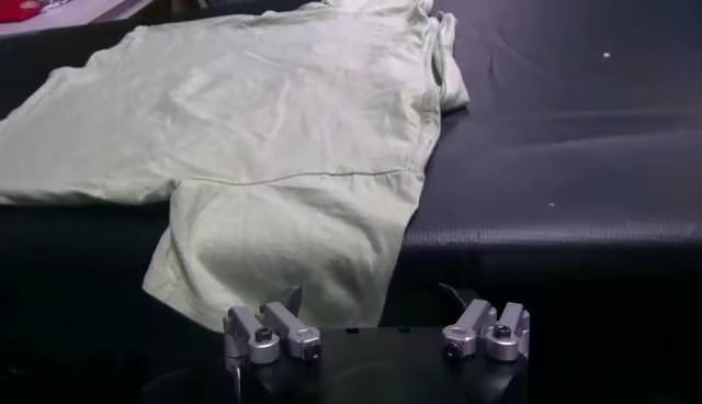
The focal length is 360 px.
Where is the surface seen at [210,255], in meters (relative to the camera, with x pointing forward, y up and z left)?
(0.245, -0.032, 0.097)

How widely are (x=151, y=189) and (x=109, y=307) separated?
10.6 cm

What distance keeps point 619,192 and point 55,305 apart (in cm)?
45.2

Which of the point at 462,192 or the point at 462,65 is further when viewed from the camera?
the point at 462,65

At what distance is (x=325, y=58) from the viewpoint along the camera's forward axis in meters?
0.444

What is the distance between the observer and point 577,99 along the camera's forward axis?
31.7 centimetres

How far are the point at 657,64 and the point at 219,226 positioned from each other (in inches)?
16.16

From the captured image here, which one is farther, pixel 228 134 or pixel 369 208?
pixel 228 134

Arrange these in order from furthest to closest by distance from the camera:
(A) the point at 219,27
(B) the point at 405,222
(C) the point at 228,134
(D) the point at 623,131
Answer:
(A) the point at 219,27
(C) the point at 228,134
(D) the point at 623,131
(B) the point at 405,222

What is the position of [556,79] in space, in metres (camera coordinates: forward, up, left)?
(0.342, 0.122, -0.194)

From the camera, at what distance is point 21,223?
0.317m

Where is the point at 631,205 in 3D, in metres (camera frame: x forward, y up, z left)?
(0.231, 0.002, -0.180)

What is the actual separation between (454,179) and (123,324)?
0.299 metres

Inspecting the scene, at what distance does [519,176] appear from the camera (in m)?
0.265

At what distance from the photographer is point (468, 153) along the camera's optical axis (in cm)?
29.1

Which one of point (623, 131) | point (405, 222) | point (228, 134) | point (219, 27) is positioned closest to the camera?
point (405, 222)

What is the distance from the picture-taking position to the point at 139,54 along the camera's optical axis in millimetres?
570

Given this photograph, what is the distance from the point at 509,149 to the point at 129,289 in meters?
0.324

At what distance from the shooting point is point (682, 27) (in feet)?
1.208

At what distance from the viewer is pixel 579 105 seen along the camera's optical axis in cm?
30.9

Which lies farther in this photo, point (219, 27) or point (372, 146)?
point (219, 27)

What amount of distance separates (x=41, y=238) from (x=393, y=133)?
311mm

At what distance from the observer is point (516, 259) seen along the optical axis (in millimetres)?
231
